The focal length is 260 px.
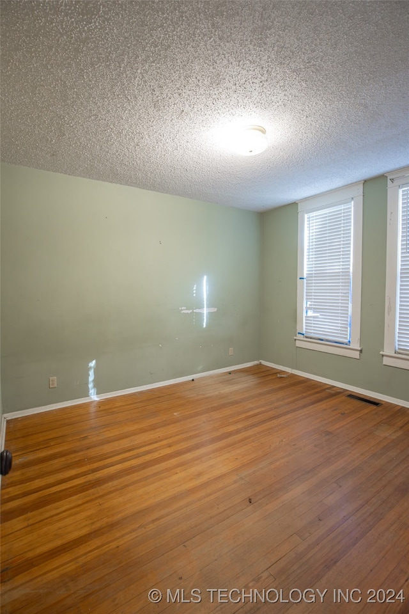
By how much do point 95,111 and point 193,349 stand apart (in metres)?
3.07

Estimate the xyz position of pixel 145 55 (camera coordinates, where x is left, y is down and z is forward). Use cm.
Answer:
(33, -142, 147)

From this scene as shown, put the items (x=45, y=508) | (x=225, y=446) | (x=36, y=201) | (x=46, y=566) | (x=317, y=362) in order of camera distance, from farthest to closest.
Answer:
(x=317, y=362), (x=36, y=201), (x=225, y=446), (x=45, y=508), (x=46, y=566)

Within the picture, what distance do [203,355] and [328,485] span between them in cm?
256

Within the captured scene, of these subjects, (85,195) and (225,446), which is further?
(85,195)

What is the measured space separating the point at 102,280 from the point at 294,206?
3.14 metres

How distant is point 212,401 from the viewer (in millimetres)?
3229

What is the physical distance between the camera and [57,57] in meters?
1.48

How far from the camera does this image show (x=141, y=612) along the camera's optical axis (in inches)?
42.3

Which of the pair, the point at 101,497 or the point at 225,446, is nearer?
the point at 101,497

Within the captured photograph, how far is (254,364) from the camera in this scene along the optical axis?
15.6 feet

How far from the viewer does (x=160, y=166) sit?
2.87 meters

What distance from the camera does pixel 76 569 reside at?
1.26 metres

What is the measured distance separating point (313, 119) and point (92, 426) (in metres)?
3.42

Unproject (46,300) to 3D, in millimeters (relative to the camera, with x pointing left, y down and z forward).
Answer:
(1819, -70, 2992)

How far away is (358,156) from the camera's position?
2.66m

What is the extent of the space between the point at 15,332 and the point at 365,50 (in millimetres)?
3686

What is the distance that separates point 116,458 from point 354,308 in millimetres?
3252

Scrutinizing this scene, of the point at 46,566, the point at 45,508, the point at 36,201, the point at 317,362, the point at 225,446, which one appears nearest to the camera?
the point at 46,566

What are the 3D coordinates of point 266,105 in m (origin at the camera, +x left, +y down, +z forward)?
(-0.45, -1.46, 1.89)

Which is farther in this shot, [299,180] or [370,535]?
[299,180]

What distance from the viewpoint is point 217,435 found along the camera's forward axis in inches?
97.4

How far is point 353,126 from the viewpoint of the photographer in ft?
7.09
